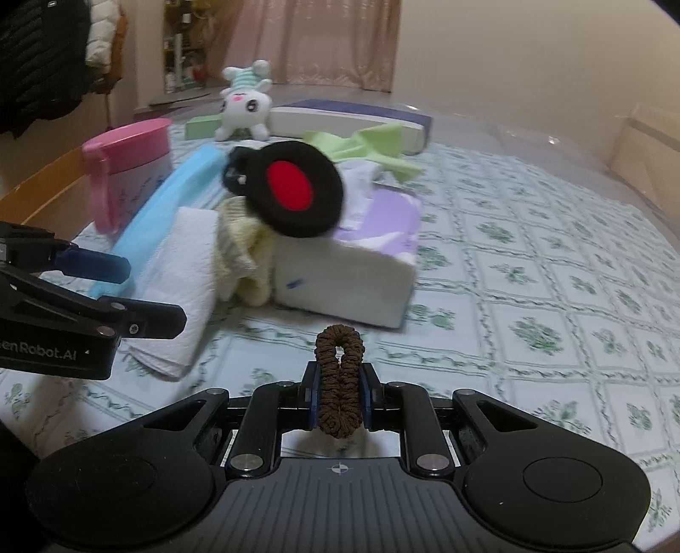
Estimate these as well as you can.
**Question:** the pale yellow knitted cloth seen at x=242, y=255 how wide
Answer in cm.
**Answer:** 3.8 cm.

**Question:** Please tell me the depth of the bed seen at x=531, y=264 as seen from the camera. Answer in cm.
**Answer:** 31.9 cm.

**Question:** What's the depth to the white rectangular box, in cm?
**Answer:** 21.2 cm.

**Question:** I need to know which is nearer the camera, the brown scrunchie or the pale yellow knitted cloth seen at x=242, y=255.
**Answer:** The brown scrunchie.

